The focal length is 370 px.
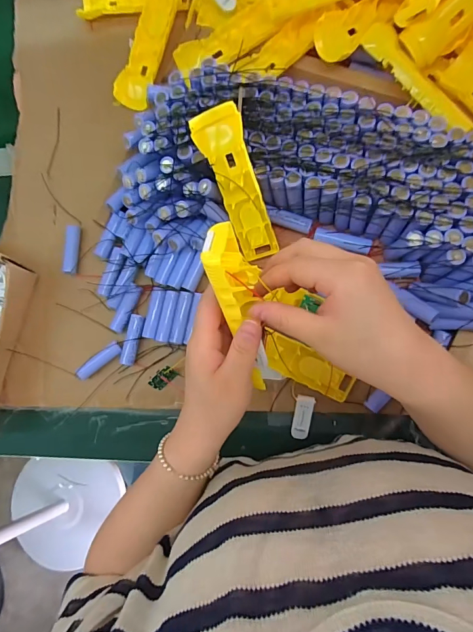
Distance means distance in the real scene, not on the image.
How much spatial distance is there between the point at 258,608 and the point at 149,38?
2.081ft

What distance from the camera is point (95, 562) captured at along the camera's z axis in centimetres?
34.9

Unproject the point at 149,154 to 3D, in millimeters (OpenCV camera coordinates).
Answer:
(-103, -189, 444)

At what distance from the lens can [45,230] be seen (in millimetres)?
518

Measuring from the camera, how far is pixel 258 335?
0.928ft

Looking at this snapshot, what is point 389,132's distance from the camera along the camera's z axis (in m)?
0.407

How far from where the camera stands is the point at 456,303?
0.383m

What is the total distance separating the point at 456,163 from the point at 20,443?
63.2 cm

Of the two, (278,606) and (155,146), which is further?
(155,146)

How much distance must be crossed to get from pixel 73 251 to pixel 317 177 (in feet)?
1.076

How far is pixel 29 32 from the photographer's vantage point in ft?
1.834

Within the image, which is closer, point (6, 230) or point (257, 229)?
point (257, 229)

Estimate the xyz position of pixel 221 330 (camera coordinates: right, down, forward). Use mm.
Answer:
(-13, 13, 306)

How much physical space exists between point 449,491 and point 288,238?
1.033 feet

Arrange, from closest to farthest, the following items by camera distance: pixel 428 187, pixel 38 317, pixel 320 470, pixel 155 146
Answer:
1. pixel 320 470
2. pixel 428 187
3. pixel 155 146
4. pixel 38 317

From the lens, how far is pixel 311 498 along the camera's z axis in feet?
0.872

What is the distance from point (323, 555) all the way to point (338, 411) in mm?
223

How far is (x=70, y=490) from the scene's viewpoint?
109.2 cm

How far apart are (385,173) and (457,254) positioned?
0.360 feet

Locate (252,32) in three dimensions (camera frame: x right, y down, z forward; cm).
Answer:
(1.9, -35.2, 48.5)

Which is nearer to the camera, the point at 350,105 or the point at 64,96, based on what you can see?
the point at 350,105

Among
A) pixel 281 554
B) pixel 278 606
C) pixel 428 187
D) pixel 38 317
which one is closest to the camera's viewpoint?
pixel 278 606

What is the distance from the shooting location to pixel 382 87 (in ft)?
1.500
